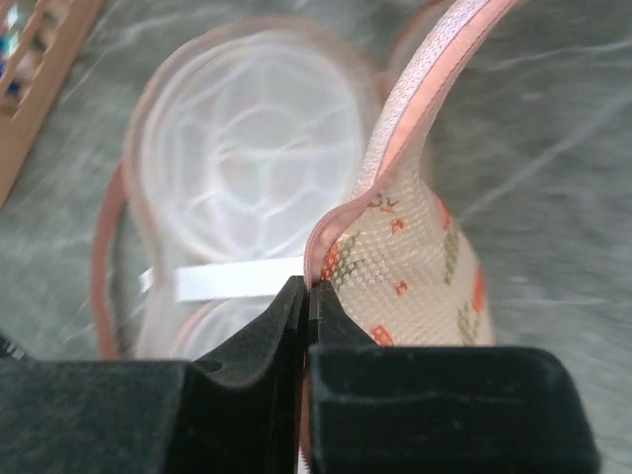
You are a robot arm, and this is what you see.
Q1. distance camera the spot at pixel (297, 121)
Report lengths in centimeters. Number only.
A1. 28.8

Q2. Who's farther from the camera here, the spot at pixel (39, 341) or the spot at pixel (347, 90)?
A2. spot at pixel (39, 341)

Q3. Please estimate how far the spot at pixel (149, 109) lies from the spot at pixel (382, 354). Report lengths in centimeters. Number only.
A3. 32.8

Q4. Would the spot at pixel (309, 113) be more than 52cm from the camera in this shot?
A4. Nope.

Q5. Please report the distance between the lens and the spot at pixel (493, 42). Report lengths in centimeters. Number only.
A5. 25.4

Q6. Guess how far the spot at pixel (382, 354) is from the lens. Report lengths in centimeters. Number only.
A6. 3.4

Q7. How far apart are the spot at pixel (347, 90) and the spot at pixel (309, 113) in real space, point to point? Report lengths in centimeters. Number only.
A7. 2.9

